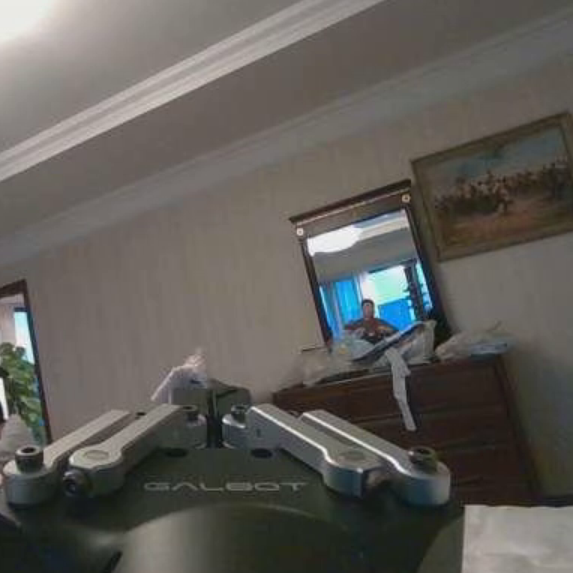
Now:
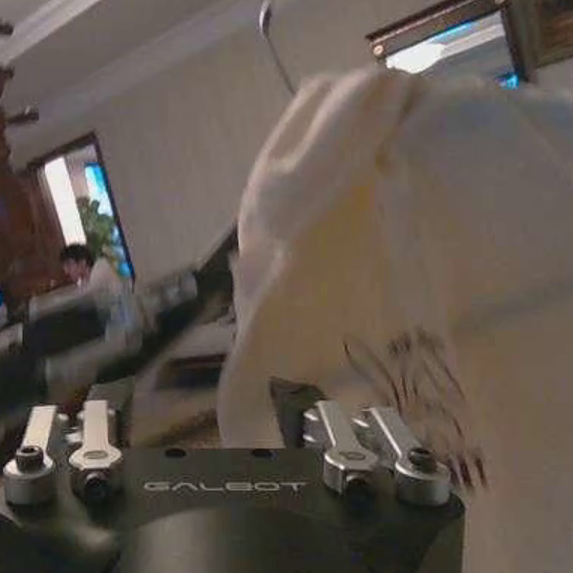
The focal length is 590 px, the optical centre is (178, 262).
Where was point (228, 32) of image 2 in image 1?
[164, 201]
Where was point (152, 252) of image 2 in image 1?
[70, 409]
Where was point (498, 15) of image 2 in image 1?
[404, 212]
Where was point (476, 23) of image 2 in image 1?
[385, 216]
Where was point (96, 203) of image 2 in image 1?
[21, 349]
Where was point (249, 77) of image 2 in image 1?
[180, 244]
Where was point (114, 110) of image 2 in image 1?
[48, 261]
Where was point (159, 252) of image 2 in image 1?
[77, 407]
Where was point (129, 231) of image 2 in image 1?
[49, 383]
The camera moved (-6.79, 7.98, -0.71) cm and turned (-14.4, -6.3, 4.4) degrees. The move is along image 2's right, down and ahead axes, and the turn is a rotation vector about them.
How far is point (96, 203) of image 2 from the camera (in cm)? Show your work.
Match in image 1: (21, 349)
Lens distortion: small
With the camera's turn undone = (21, 349) rotated by (14.4, 6.3, -4.4) degrees = (91, 209)
Disparity in y = 209 - 203 = 6 px, too small to triangulate
Estimated depth ≈ 514.1 cm
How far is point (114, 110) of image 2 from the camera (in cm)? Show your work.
Match in image 1: (48, 261)
Lens distortion: small
With the camera's turn undone = (48, 261) rotated by (14.4, 6.3, -4.4) degrees = (107, 119)
Disparity in y = 119 - 110 = 9 px, too small to triangulate
Estimated depth ≈ 474.1 cm
